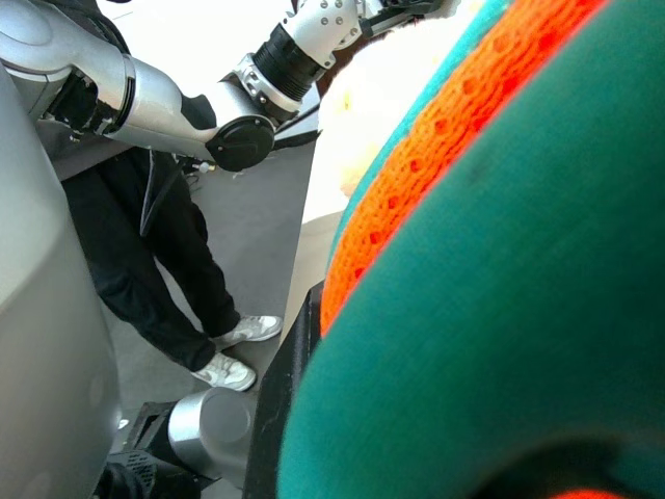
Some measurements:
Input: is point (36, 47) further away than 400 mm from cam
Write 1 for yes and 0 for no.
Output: 0
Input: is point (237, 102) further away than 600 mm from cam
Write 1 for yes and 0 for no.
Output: 0
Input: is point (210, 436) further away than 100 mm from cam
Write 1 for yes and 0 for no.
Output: 1
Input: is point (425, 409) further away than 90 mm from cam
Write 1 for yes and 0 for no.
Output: 0
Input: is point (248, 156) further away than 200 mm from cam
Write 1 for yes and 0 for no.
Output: 1
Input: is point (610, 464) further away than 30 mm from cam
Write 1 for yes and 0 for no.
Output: 1
